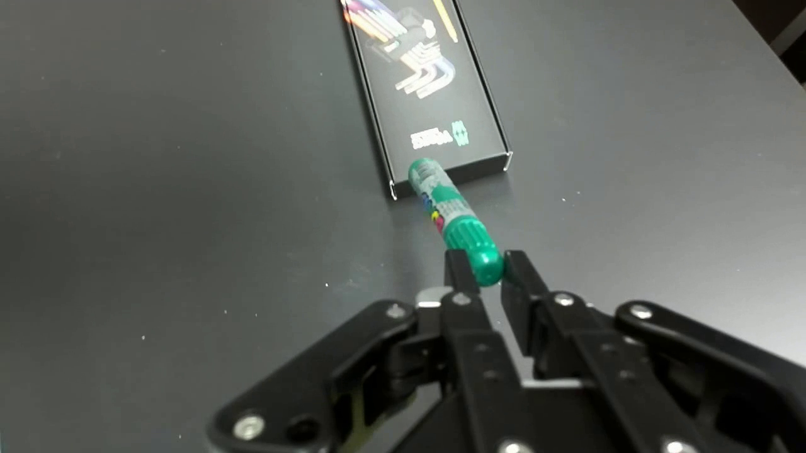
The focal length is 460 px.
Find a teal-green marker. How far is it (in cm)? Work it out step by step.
Location: (460, 227)
Opposite edges: (440, 233), (471, 210)
Apparent size = sqrt((471 - 440)**2 + (233 - 210)**2) = 39 px
Real size ~ 1.6 cm
Distance = focal length * real size / apparent size = 460 * 1.6 / 39 = 18.9 cm
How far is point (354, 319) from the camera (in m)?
0.12
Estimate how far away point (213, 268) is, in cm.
38.1
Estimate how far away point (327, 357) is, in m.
0.10
